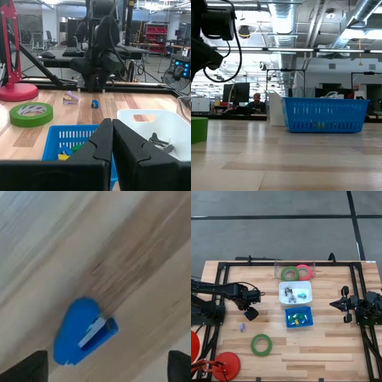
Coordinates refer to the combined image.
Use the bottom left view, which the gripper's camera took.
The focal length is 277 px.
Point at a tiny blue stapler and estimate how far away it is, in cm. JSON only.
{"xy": [81, 332], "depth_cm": 15.3}
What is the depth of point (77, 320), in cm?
15.2
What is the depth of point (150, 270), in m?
0.160
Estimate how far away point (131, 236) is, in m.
0.153
